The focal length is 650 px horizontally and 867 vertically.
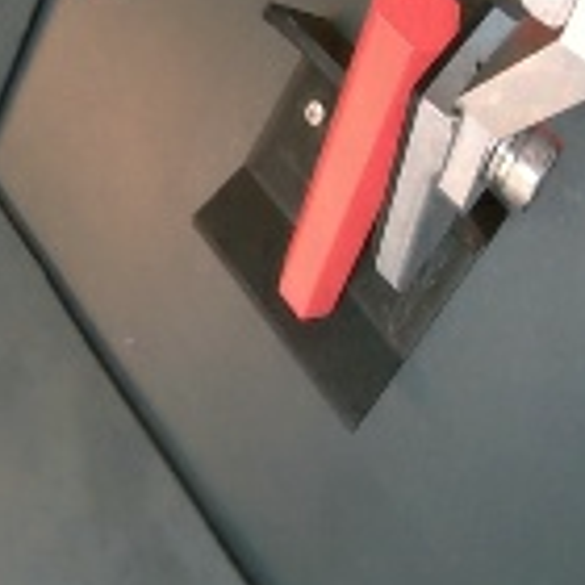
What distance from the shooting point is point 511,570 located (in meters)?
0.355

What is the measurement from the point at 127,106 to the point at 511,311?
0.242 metres

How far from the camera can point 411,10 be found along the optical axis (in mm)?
224

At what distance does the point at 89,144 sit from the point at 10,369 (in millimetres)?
125

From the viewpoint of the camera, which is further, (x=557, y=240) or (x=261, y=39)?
(x=261, y=39)

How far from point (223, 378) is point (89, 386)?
0.310 ft

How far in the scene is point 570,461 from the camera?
0.335m

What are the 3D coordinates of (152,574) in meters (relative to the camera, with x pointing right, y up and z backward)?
(-0.086, -0.128, -0.403)

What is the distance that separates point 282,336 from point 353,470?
7.8 centimetres

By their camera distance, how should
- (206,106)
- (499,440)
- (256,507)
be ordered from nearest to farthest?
(499,440)
(206,106)
(256,507)

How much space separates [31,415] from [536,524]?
0.299 metres

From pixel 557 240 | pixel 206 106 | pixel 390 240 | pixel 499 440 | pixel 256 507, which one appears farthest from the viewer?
pixel 256 507

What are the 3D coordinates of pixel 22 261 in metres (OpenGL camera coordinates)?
(-0.191, 0.016, -0.445)

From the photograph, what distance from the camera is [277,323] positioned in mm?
344

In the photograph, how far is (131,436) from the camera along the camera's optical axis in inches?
16.65

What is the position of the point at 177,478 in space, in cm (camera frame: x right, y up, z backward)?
(-7.5, -9.0, -42.8)

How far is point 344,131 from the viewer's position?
0.258m

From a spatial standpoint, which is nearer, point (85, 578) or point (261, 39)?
point (261, 39)

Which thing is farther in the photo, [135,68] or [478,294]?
[135,68]

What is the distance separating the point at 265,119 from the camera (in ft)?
1.207

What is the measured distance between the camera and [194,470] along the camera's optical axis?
1.397 feet

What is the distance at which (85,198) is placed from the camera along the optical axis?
429 millimetres

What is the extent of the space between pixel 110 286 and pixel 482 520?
24.8 cm
